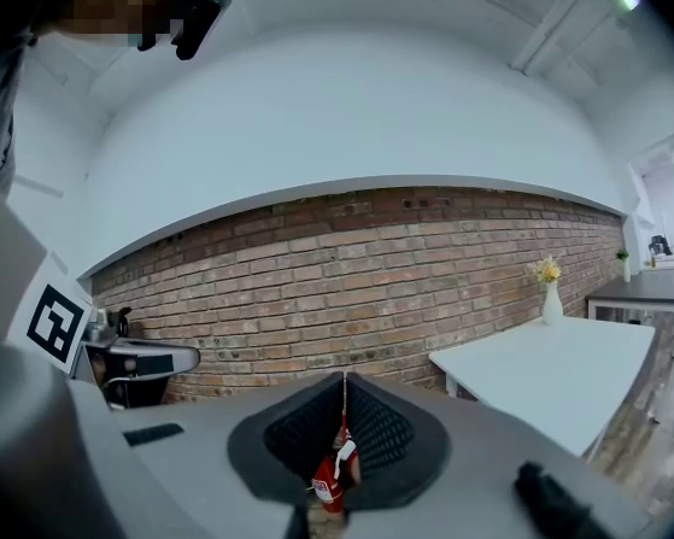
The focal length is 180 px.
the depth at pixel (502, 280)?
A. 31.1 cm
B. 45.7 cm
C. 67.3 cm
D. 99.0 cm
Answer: C
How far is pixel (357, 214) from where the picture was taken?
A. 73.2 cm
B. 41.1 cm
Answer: A
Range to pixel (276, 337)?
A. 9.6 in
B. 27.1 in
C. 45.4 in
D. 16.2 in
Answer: B
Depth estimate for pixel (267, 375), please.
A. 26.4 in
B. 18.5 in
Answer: A
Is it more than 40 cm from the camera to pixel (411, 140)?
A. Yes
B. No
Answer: A
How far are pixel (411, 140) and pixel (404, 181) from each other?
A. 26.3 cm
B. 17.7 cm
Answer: B
